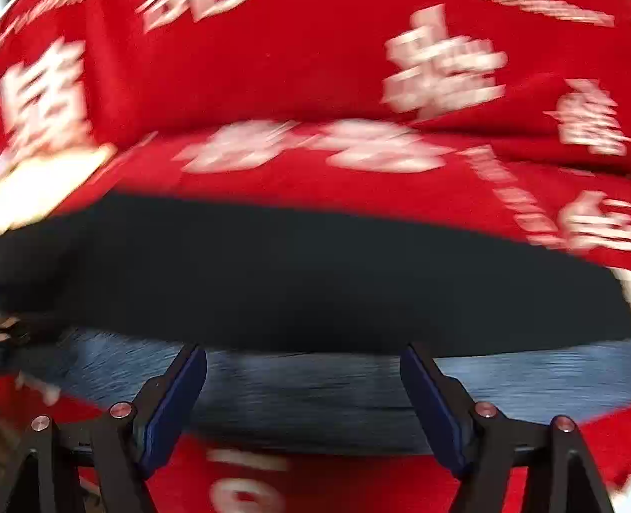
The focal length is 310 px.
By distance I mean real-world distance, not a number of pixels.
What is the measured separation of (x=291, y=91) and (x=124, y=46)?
357 mm

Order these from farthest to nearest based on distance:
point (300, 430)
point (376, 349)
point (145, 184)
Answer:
point (145, 184) > point (376, 349) > point (300, 430)

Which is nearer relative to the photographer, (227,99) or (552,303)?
(552,303)

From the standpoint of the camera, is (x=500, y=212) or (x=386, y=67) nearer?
(x=500, y=212)

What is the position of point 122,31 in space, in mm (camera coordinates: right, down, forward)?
(-365, -439, 381)

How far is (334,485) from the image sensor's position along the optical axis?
128 millimetres

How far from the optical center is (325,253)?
24.5 cm

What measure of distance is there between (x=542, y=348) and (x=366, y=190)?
238 mm

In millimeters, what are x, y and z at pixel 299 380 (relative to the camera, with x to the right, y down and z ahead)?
(-9, 75, 174)

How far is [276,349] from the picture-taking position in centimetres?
19.0

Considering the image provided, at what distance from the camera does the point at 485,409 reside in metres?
0.070

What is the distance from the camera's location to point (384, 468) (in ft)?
0.436

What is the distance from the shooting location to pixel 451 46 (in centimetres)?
36.0

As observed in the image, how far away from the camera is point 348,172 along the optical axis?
364 mm

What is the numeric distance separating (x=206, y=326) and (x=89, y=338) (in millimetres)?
109

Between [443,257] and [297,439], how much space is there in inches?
7.21

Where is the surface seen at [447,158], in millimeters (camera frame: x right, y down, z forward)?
(192, -143, 402)

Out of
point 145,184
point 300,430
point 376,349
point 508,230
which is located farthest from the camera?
point 145,184

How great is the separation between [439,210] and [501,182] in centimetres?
15.0

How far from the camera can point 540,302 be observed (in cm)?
20.7

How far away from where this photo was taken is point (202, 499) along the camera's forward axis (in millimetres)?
122

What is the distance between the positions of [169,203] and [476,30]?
52.1 centimetres

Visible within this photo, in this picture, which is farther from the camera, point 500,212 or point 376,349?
point 500,212
